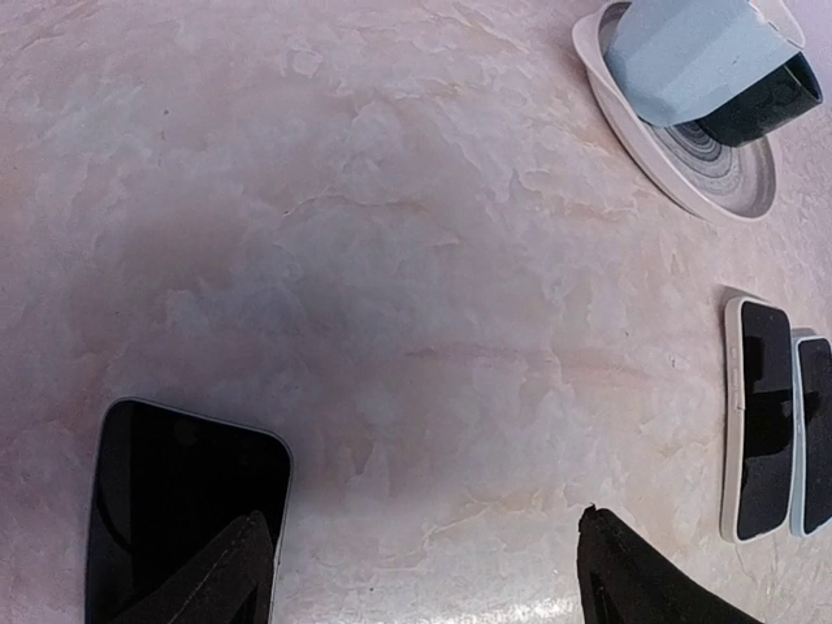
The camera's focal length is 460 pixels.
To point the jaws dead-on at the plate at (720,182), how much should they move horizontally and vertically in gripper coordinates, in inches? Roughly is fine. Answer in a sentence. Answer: Aligning the claw with the plate at (720,182) in the gripper's own frame takes 8 inches to the right and 2 inches up.
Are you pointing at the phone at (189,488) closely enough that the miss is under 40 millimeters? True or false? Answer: False.
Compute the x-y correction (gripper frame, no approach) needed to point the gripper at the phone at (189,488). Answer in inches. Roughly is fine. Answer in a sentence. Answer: The in-plane displacement from the gripper axis to the phone at (189,488) amounts to 3 inches to the left and 1 inch down.
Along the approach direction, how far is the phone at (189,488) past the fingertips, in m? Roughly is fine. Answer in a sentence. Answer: Projected onto the approach axis, the distance from the fingertips to the phone at (189,488) comes to 0.04 meters.
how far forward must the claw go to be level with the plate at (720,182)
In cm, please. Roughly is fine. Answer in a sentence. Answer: The plate at (720,182) lies ahead of the gripper tips, along the gripper axis, by 21 centimeters.
